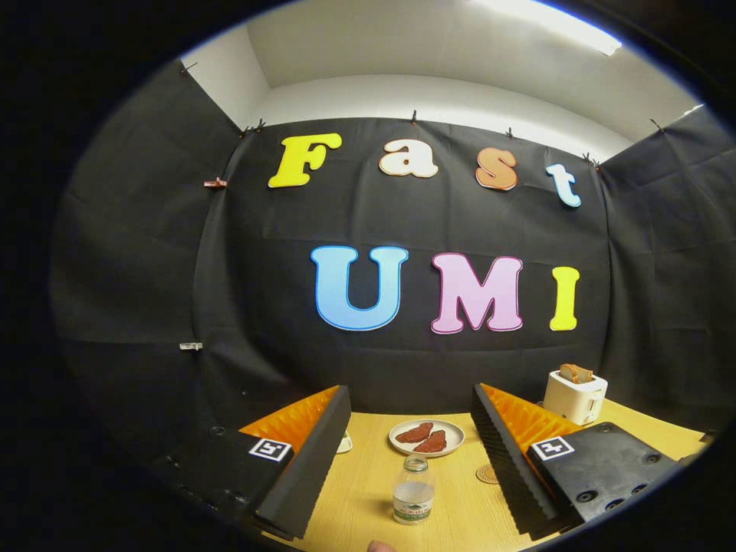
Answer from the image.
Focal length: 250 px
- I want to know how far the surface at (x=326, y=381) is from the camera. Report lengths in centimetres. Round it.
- It's about 77 centimetres away.
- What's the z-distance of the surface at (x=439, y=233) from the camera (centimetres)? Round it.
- Estimated at 86 centimetres.
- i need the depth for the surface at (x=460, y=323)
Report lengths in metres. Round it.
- The camera is 0.79 metres from the surface at (x=460, y=323).
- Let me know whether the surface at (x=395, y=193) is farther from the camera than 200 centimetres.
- Nope
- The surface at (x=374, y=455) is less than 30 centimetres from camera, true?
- Nope
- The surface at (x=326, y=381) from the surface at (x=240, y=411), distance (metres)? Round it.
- Around 0.42 metres.
